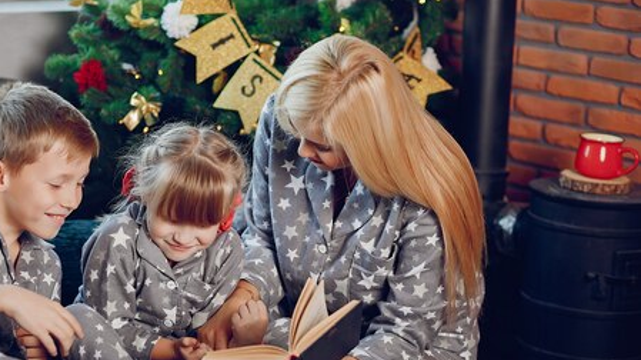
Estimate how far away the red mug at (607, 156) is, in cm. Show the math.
Edge pixels: (574, 156), (640, 156)
Physical size ≈ 17.3 cm
Apparent size = 640 - 574 = 66 px
Focal length ≈ 1430 px
Distance = focal length × physical size / apparent size = 1430 × 17.3 / 66 = 374.8 cm
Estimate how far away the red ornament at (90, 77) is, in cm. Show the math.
Edge pixels: (72, 76), (106, 76)
Physical size ≈ 9.6 cm
Apparent size = 106 - 72 = 34 px
Distance = focal length × physical size / apparent size = 1430 × 9.6 / 34 = 403.8 cm
